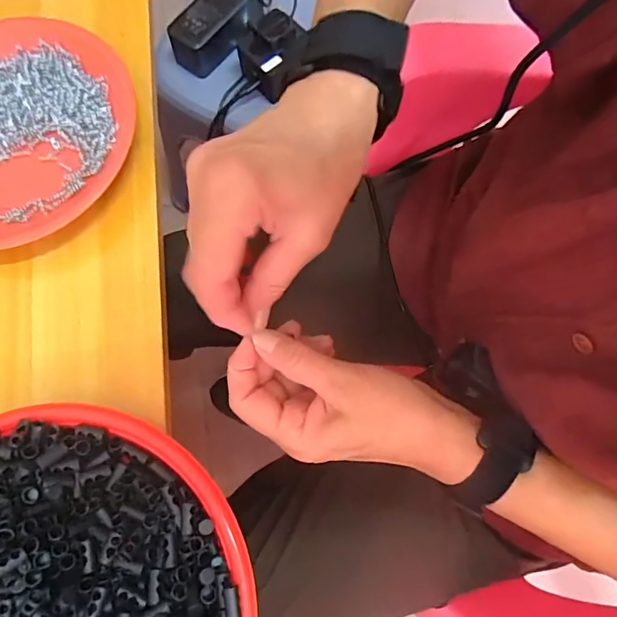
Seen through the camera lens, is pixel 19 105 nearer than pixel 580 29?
No

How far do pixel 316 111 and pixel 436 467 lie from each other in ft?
0.639

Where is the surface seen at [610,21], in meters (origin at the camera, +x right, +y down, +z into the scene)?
(0.133, -0.126, 0.234)

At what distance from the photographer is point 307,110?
0.231 m

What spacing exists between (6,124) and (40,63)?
0.056 m

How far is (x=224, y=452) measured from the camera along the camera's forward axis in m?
0.741

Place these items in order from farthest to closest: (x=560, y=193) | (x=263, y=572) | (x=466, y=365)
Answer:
(x=263, y=572)
(x=466, y=365)
(x=560, y=193)

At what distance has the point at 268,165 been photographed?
21.0 centimetres

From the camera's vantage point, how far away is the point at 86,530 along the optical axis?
0.264m

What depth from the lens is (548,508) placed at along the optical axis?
265 millimetres

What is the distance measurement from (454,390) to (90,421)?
0.756 feet

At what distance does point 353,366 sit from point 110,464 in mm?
163

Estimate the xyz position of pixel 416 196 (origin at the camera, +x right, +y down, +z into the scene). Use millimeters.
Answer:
(91, -94, 430)

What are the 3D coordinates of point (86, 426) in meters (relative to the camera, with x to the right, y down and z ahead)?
(-0.138, 0.075, 0.282)

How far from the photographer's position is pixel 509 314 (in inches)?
12.38

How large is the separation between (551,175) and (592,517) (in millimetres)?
191

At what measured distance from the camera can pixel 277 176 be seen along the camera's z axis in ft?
0.697

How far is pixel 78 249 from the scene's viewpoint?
1.134 feet

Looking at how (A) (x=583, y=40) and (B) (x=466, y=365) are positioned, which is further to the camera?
(B) (x=466, y=365)

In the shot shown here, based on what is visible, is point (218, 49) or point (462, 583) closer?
point (462, 583)

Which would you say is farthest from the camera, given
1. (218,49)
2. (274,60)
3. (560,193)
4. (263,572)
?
(218,49)

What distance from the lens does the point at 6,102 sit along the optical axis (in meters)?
0.373

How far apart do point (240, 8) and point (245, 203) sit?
0.531m
